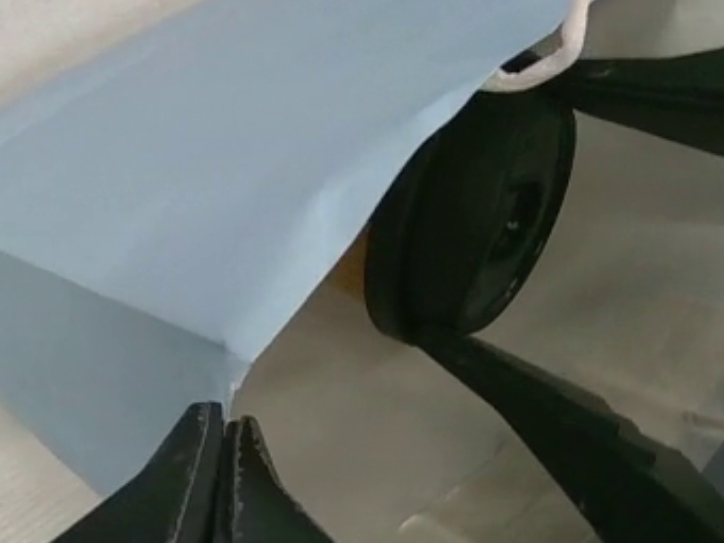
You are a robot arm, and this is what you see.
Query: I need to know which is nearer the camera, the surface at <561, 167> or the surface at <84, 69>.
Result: the surface at <561, 167>
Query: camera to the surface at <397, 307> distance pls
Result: 9.2 inches
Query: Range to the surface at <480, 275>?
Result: 9.5 inches
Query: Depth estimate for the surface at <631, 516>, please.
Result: 7.2 inches
